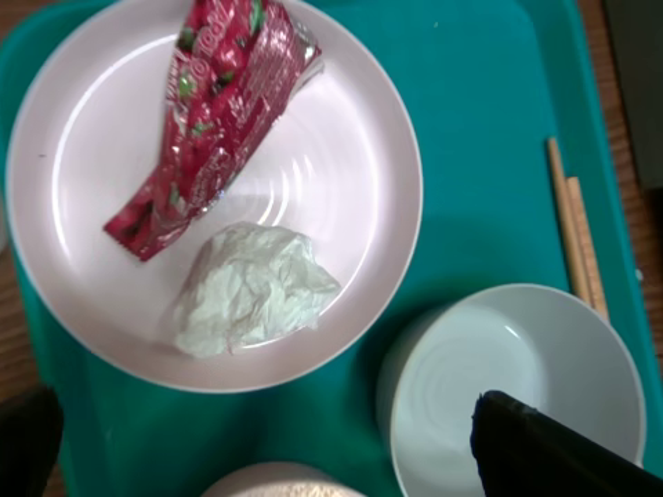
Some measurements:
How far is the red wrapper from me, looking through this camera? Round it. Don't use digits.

twenty centimetres

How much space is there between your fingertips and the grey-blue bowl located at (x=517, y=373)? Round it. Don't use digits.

twenty centimetres

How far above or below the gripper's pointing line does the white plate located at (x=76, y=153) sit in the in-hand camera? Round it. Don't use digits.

up by two centimetres

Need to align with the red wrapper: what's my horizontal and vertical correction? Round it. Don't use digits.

left by two centimetres, up by three centimetres

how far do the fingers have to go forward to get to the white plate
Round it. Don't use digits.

thirteen centimetres

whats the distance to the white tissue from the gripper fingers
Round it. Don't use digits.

ten centimetres

